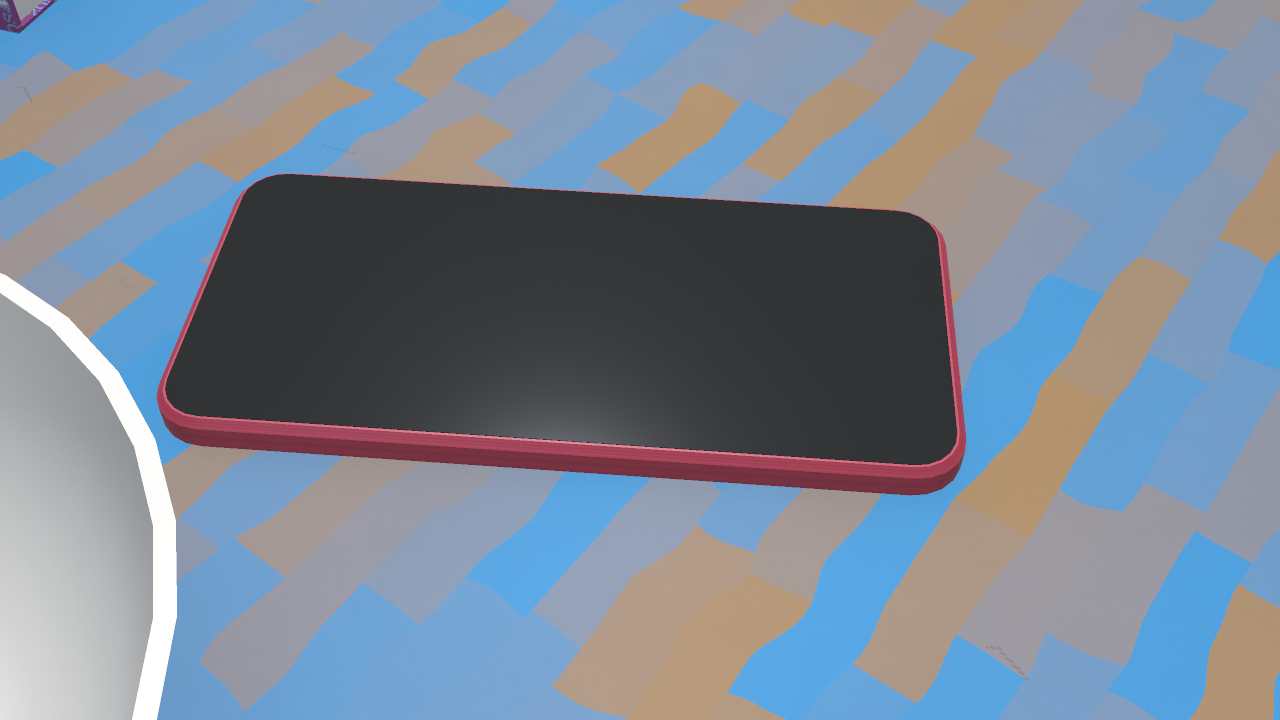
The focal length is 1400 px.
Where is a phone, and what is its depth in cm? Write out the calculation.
Position in the image: (575, 335)
Edge pixels: (193, 303), (957, 356)
Apparent span = √((957 - 193)² + (356 - 303)²) = 766 px
Actual span ≈ 15.3 cm
Distance = focal length · actual span / apparent span = 1400 · 15.3 / 766 = 28.0 cm
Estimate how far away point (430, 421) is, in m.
0.262
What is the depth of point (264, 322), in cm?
27.9
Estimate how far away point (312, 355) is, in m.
0.273
